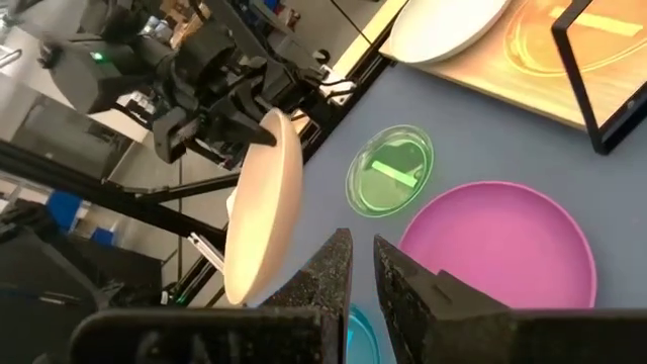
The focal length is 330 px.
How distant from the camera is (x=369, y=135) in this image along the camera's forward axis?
1.903 feet

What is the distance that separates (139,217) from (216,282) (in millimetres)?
221

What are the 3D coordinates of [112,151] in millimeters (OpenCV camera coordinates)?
(-3124, -485, 4793)

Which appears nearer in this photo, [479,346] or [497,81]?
[479,346]

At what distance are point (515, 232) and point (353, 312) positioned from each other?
0.728ft

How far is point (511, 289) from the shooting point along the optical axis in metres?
0.314

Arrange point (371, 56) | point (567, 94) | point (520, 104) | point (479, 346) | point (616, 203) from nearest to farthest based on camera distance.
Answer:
point (479, 346) → point (616, 203) → point (567, 94) → point (520, 104) → point (371, 56)

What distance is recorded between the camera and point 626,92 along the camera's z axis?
0.946ft

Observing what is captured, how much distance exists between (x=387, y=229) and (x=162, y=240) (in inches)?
138.70

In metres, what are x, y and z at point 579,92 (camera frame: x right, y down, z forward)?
(0.204, -0.073, 0.259)

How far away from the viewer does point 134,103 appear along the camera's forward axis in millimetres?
2391

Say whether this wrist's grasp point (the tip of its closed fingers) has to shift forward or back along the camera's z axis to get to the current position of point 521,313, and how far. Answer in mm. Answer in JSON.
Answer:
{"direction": "back", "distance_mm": 73}

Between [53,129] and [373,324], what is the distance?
217.77 inches

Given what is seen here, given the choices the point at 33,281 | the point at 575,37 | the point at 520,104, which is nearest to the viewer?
the point at 575,37

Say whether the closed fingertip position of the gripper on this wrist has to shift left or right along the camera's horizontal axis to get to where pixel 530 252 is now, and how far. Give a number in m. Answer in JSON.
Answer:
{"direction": "right", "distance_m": 0.190}

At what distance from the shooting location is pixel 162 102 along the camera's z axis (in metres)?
0.378

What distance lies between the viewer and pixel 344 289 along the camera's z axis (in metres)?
0.067

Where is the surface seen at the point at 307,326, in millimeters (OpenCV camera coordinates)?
(-2, 15, 35)

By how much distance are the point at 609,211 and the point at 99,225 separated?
527.6 centimetres

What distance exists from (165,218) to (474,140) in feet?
1.851

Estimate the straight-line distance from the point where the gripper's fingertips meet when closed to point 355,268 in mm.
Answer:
376

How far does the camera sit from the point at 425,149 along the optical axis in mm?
477

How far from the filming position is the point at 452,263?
0.367 m

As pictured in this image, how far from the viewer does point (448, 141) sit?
0.455m

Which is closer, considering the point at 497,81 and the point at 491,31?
the point at 497,81

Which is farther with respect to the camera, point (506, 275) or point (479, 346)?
point (506, 275)

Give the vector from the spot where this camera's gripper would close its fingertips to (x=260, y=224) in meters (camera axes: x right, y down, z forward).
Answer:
(-0.082, 0.027, 0.254)
